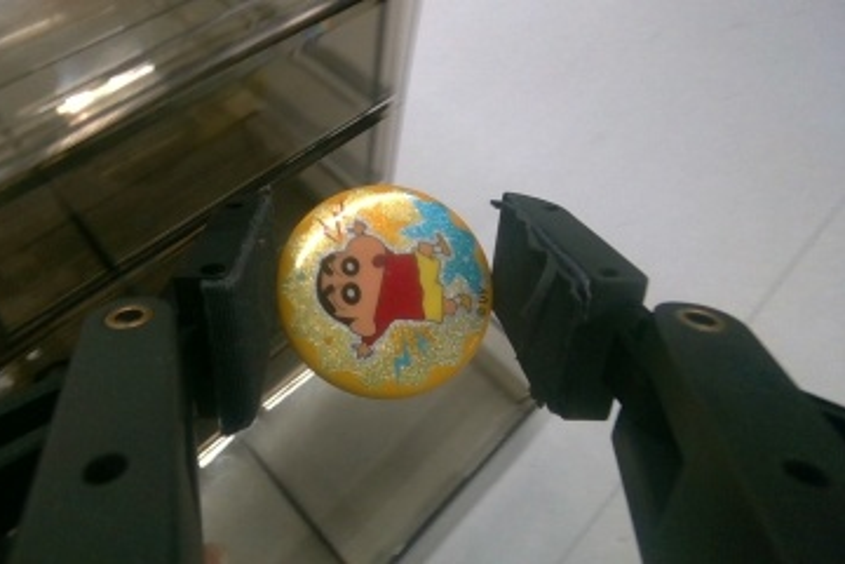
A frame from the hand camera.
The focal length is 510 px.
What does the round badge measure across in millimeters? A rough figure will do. 40 mm.
